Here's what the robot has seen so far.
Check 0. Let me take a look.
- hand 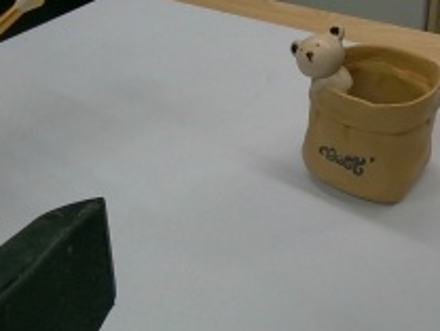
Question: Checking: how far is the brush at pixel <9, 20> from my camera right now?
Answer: Roughly 31.2 cm.

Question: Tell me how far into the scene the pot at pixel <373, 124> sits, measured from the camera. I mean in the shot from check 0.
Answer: Roughly 24.6 cm.

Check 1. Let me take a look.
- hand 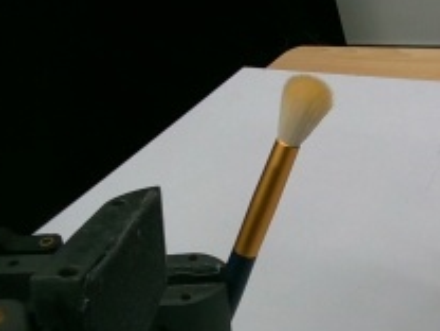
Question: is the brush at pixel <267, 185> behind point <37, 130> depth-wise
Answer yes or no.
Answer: No.

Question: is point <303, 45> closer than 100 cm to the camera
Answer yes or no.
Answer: No.

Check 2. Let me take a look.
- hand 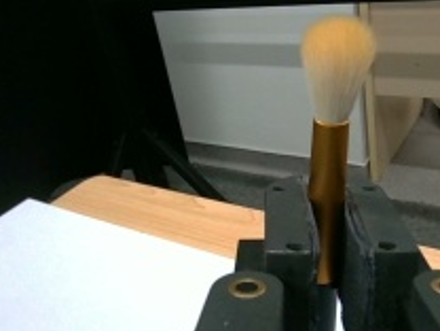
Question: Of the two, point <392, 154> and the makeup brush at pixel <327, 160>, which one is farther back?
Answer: Point <392, 154>.

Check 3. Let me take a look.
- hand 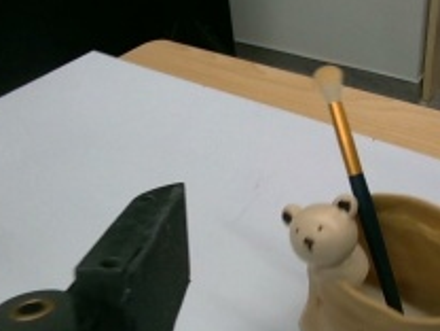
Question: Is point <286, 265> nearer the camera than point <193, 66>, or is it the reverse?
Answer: Point <286, 265>.

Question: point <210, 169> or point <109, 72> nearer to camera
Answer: Point <210, 169>.

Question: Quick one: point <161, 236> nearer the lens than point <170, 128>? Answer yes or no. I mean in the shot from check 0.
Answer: Yes.

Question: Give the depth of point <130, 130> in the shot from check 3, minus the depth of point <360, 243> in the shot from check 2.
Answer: 37.3 cm.

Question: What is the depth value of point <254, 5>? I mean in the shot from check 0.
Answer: Roughly 62.7 cm.

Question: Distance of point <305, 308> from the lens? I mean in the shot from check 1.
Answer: Roughly 29.2 cm.

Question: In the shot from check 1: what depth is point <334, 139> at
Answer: Roughly 42.9 cm.

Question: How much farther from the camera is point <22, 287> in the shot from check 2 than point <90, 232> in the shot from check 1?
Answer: 37.5 cm.

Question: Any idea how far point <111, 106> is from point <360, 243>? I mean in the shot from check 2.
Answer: Roughly 155.7 cm.

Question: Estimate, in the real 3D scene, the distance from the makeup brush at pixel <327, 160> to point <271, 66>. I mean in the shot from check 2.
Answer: Roughly 147.7 cm.

